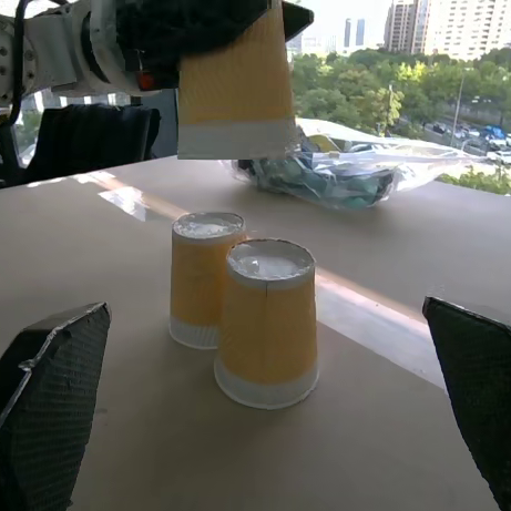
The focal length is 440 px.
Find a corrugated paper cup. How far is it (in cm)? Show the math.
Pixel: (267, 359)
Edges: (266, 239), (266, 408)
Span in the image = 408 - 239 = 169 px
True span ≈ 10.3 cm
Distance from the camera = focal length × true span / span in the image = 440 × 10.3 / 169 = 26.8 cm
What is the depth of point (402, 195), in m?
0.615
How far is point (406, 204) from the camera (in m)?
0.579
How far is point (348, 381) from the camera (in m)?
0.282
